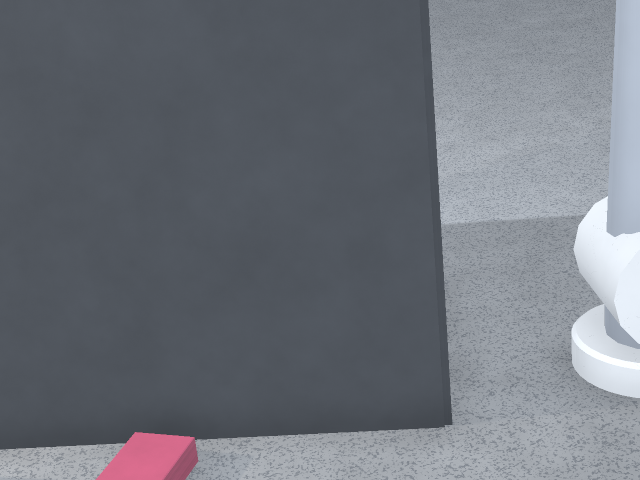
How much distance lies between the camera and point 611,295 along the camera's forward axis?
900 millimetres

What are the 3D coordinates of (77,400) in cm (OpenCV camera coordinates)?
(-20.4, 13.5, 92.8)

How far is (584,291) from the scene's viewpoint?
113.8 cm

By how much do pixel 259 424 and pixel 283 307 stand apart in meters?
0.11

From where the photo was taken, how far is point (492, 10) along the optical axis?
266.0 cm

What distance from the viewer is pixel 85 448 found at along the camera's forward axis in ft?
3.08

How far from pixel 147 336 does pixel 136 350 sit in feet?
0.05

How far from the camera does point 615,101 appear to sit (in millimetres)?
893

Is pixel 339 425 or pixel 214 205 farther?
pixel 339 425

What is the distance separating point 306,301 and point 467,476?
185mm

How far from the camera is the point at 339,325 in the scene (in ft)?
2.91

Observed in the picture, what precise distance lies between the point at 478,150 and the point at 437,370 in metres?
0.78

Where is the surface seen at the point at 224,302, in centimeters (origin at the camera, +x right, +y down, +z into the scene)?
(-7.7, 5.0, 88.7)

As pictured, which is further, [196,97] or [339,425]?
[339,425]

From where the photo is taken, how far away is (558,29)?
2379 mm

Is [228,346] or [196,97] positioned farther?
[228,346]

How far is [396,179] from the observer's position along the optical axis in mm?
840

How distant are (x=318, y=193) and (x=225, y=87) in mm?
108

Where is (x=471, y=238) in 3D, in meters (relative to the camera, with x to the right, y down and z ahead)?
(0.179, -0.002, 1.303)

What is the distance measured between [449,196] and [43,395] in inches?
26.91

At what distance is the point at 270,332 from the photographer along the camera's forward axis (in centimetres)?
89.4
